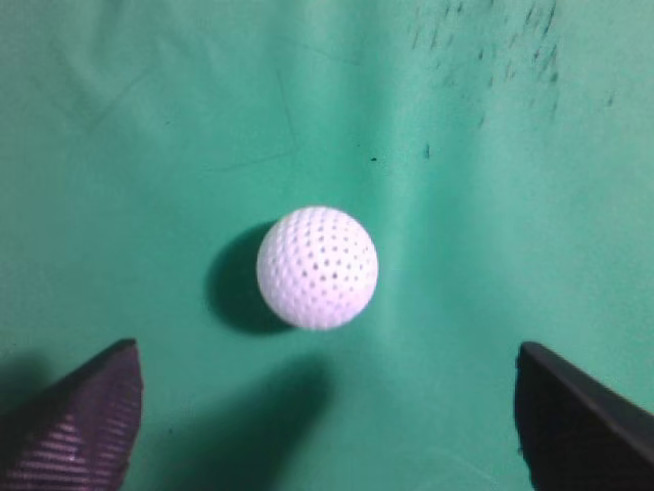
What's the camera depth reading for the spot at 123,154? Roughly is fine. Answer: 7 in
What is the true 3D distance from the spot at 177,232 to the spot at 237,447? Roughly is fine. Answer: 3 in
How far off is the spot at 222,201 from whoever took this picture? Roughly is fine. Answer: 7 in
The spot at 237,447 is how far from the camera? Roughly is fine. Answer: 8 in
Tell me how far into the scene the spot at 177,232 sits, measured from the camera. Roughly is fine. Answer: 7 in
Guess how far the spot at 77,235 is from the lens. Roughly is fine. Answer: 7 in
